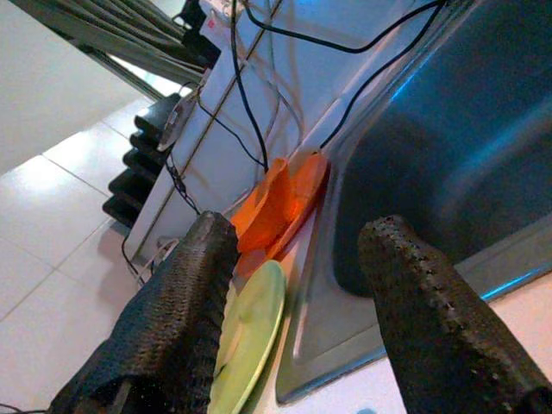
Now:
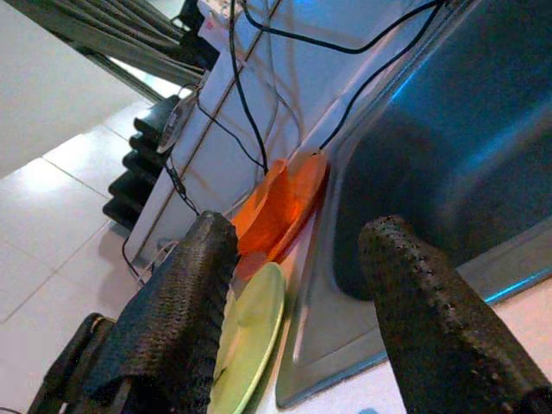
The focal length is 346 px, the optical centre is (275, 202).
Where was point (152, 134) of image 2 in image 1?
[152, 132]
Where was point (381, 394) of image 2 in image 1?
[380, 391]
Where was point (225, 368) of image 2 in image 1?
[226, 364]
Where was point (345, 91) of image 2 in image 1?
[345, 91]
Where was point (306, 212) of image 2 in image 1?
[306, 211]
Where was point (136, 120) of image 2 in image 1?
[137, 118]
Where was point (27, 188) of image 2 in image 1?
[27, 185]
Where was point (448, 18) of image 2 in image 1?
[449, 18]
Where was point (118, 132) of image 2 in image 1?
[118, 130]
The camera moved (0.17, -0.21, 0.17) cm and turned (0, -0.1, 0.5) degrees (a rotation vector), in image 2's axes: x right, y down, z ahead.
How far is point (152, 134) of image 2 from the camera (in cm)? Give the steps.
In image 1: (152, 132)
Lens distortion: small
With the camera's turn undone = (152, 132) rotated by (0, 0.1, -0.5) degrees = (152, 133)
Parallax in y = 133 − 134 = -1 px, too small to triangulate
Estimated depth ≈ 74.2 cm
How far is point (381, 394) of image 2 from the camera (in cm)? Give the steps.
In image 1: (380, 391)
Lens distortion: small
With the camera's turn undone = (380, 391) rotated by (0, 0.1, -0.5) degrees = (382, 390)
Parallax in y = 390 − 394 = -4 px, too small to triangulate
Estimated depth ≈ 17.1 cm
